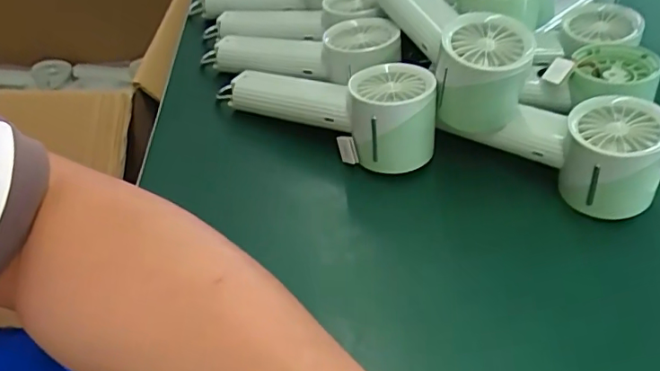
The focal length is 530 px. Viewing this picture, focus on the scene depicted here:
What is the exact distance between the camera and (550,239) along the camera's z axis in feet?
1.251

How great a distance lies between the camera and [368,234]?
354mm

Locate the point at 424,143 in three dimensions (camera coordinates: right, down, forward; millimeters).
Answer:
(67, -30, 380)

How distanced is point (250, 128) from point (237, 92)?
0.110 ft

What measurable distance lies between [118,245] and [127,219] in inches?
0.67

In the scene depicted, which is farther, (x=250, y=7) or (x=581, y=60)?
(x=250, y=7)

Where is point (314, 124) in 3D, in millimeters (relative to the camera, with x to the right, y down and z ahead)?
(-12, -49, 425)

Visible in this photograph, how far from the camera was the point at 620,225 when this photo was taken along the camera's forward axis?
0.375m

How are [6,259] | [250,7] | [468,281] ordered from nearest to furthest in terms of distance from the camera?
[6,259] → [468,281] → [250,7]

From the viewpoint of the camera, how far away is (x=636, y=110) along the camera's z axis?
0.352 meters

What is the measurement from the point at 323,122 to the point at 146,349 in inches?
9.01

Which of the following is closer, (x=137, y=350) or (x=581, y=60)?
(x=137, y=350)

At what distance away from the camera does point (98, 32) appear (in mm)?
1091

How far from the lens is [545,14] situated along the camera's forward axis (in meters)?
0.470

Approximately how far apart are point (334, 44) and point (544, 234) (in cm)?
22.1

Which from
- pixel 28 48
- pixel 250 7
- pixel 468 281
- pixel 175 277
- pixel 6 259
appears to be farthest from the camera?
pixel 28 48

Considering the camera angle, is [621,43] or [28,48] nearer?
[621,43]

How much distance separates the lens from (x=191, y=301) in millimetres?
236

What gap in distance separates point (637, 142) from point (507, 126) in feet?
0.275

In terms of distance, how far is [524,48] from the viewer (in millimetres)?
353

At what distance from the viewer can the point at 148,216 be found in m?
0.270

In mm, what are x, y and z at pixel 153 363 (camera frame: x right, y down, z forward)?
(-79, 80, 238)

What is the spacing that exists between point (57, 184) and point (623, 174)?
331 millimetres
